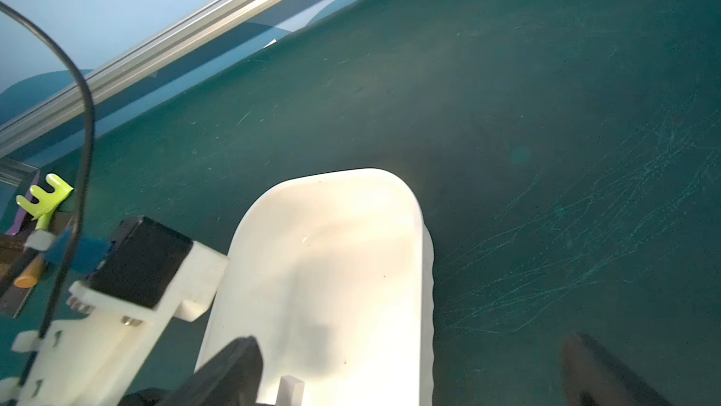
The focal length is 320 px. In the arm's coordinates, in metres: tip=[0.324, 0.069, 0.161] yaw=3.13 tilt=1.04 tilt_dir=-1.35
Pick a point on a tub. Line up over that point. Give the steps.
Tub: at (341, 252)
Where the gripper would land: (485, 376)
Gap right in the picture ≈ -0.121 m
Gap up in the picture ≈ 0.094 m
Picture right, in the arm's axes = (cos(yaw), sin(yaw)) = (cos(3.13), sin(3.13)) = (-1.000, 0.012)
Picture up, in the arm's axes = (-sin(yaw), cos(yaw)) = (-0.012, -1.000)
Move = gap right × picture right + gap up × picture up = -0.121 × (-1.000, 0.012) + 0.094 × (-0.012, -1.000) = (0.120, -0.095) m
New position = tip + move = (0.324, 0.069) + (0.120, -0.095) = (0.444, -0.026) m
Length of the move = √(0.120² + (-0.095)²) = 0.153 m
Lined up before moving (within 0.02 m)? 0.153 ≥ 0.02, so no
